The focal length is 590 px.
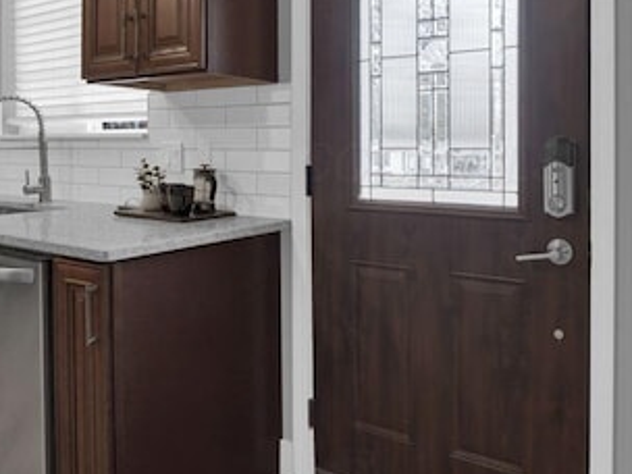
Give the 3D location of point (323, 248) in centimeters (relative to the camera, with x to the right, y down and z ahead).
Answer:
(4, 3, 218)

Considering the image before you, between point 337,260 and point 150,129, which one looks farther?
point 150,129

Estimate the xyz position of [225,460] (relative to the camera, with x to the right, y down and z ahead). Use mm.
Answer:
(-270, 723, 2157)

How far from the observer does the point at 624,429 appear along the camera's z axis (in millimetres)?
1561

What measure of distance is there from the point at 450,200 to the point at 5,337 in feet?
4.77

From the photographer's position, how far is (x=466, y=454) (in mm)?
1894

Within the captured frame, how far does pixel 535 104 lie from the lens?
159cm

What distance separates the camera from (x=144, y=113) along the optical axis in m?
2.86

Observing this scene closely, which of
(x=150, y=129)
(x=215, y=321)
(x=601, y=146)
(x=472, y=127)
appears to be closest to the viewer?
(x=601, y=146)

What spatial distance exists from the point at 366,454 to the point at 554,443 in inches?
27.3

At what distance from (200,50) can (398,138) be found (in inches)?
28.4

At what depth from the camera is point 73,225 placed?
2281 millimetres

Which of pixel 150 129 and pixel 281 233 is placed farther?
pixel 150 129

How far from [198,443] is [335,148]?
41.0 inches

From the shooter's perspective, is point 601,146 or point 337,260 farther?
point 337,260

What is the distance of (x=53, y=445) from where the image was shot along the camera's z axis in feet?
6.71

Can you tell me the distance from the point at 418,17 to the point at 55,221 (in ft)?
5.03

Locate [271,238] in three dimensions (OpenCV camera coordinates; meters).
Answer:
(-0.15, -0.01, 2.26)

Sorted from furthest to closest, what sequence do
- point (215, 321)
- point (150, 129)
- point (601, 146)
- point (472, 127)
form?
point (150, 129) → point (215, 321) → point (472, 127) → point (601, 146)

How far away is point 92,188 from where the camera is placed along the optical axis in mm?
3111

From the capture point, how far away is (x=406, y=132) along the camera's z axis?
1908 millimetres

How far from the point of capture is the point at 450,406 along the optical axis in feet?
6.26

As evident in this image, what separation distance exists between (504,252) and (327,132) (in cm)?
77
